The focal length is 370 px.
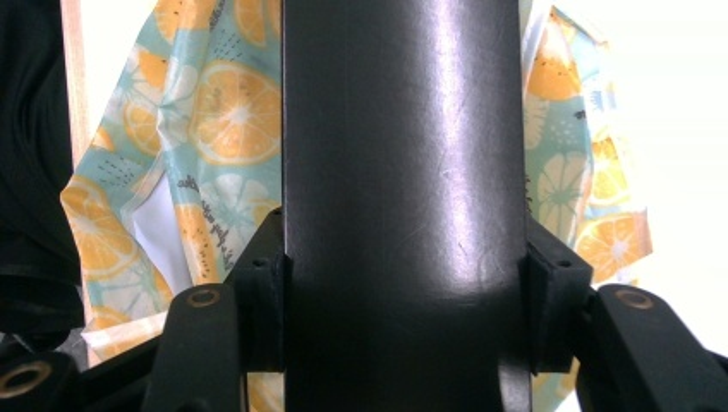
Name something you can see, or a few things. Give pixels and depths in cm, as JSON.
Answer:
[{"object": "box", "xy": [404, 155], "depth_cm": 8.1}, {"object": "cloth bag", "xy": [218, 129], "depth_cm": 17.6}]

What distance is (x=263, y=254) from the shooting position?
0.253 feet

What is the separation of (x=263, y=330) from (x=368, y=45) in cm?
6.5

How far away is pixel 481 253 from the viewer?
0.08 m

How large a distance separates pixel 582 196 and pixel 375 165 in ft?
0.38

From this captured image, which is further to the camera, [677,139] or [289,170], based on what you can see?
[677,139]

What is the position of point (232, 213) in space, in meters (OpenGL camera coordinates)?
(-0.061, -0.004, -0.175)

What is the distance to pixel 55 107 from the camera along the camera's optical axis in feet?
0.88

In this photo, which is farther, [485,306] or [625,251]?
[625,251]

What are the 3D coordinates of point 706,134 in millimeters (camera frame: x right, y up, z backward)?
(243, 50, -263)

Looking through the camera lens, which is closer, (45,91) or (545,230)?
(545,230)

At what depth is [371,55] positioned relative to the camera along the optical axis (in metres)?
0.08

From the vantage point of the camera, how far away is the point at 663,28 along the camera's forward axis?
0.860ft

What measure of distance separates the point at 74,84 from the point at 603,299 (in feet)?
0.85

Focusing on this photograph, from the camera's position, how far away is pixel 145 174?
0.620 ft

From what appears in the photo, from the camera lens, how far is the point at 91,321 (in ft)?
0.52

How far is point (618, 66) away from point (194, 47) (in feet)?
0.88

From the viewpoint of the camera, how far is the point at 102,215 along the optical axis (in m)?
0.18
